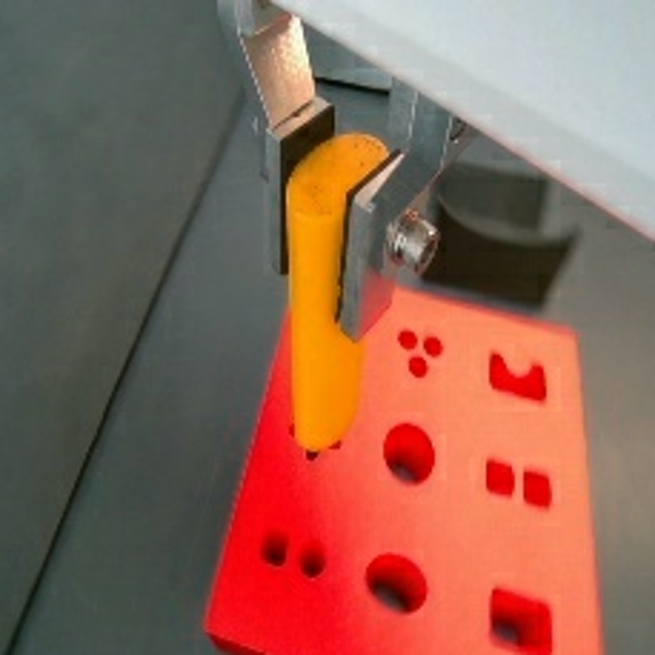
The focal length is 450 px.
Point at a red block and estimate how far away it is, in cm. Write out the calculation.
Location: (436, 562)
Edge pixels: (250, 465), (592, 548)
Size in pixels = √((592 − 250)² + (548 − 465)²) = 352 px
Real size ≈ 22.4 cm
Depth = focal length × real size ÷ size in pixels = 450 × 22.4 ÷ 352 = 28.6 cm
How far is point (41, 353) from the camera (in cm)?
33.8
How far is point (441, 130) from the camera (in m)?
0.094
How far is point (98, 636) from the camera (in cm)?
30.5
